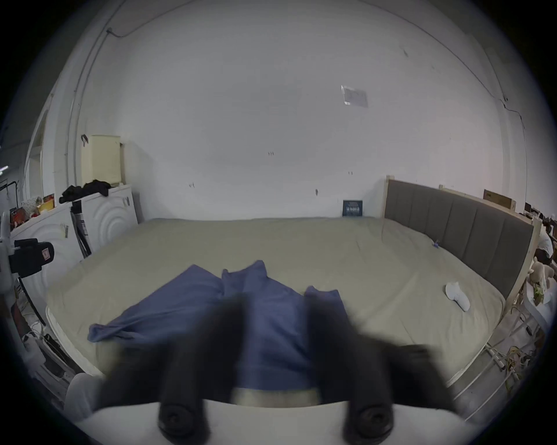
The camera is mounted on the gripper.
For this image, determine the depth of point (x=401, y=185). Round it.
roughly 0.92 meters
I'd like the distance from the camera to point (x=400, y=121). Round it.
roughly 0.99 meters
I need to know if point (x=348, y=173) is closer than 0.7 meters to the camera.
nope
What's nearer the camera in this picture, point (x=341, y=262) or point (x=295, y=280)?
point (x=295, y=280)
